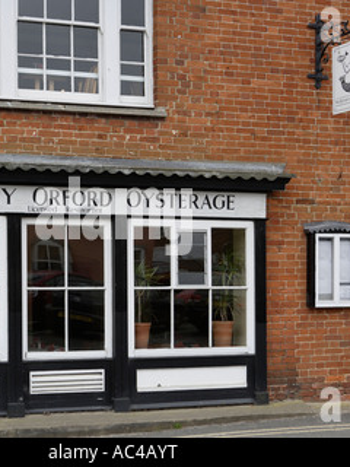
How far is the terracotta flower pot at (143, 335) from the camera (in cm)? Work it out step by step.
Opposite edges: (143, 322), (142, 348)
Real size ~ 32.3 cm
Size in pixels = sqrt((143 - 142)**2 + (348 - 322)**2) = 26 px
Focal length ~ 740 px
Distance = focal length * real size / size in pixels = 740 * 32.3 / 26 = 919.3 cm
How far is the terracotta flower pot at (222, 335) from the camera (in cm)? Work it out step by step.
Opposite edges: (222, 320), (222, 347)
Real size ~ 32.9 cm
Size in pixels = 347 - 320 = 27 px
Distance = focal length * real size / size in pixels = 740 * 32.9 / 27 = 901.7 cm
